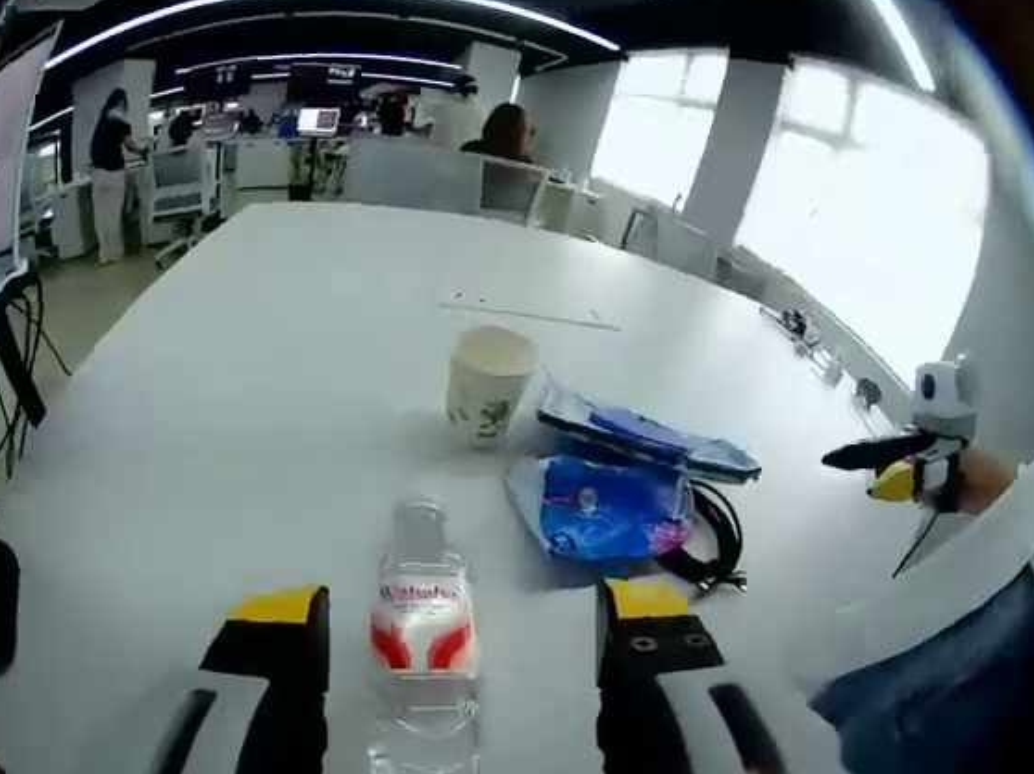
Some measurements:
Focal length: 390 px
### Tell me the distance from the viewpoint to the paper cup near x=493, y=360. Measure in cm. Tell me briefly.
The estimated depth of the paper cup near x=493, y=360 from the camera is 28.1 cm.

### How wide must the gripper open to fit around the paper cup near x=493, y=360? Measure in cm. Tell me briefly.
A gripper closing on the paper cup near x=493, y=360 needs an opening of about 5.4 cm.

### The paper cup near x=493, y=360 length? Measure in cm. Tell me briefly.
The span of the paper cup near x=493, y=360 along its longest direction is 9.6 cm.

